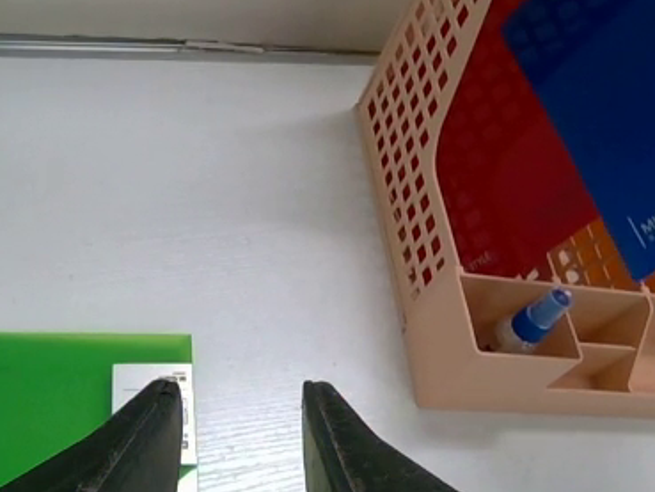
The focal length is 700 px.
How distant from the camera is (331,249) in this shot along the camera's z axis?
0.58m

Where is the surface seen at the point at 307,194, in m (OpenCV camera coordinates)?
(-0.018, -0.043, 0.612)

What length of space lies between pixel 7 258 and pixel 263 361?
19.6 cm

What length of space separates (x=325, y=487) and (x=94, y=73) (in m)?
0.59

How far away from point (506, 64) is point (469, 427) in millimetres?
269

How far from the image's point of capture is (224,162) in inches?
23.71

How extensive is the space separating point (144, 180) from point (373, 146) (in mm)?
212

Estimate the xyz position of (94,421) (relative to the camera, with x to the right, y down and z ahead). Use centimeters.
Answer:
(-14.9, 11.2, 42.5)

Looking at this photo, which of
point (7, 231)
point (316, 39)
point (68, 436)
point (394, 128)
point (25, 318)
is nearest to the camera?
point (68, 436)

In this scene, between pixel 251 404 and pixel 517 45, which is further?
pixel 517 45

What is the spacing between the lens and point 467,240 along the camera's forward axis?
21.91 inches

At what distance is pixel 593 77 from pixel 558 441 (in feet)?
0.88

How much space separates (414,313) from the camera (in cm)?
53.7

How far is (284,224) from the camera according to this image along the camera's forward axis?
581 millimetres

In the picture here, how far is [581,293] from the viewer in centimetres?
51.8

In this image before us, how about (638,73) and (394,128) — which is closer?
(638,73)

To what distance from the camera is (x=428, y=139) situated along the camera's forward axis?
557mm

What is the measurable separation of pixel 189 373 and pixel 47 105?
27.3 centimetres

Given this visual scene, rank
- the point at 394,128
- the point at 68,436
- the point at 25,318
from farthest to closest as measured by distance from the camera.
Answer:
the point at 394,128
the point at 25,318
the point at 68,436

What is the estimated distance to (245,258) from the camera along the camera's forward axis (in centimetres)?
54.7

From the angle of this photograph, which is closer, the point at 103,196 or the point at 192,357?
the point at 192,357

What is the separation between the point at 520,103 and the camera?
524 millimetres

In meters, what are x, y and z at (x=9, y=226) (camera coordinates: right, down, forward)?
(-0.232, -0.015, 0.493)
